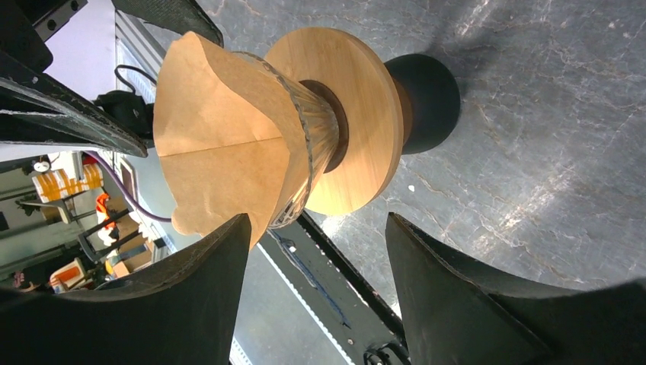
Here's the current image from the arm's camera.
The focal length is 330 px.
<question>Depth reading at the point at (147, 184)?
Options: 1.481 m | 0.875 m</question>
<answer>0.875 m</answer>
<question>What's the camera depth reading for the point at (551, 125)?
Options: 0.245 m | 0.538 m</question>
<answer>0.245 m</answer>
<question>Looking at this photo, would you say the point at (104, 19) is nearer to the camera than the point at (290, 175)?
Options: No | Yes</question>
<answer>No</answer>
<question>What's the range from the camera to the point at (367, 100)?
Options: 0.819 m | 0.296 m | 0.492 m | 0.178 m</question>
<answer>0.178 m</answer>
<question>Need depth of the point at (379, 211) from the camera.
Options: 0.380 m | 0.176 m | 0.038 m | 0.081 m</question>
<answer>0.380 m</answer>
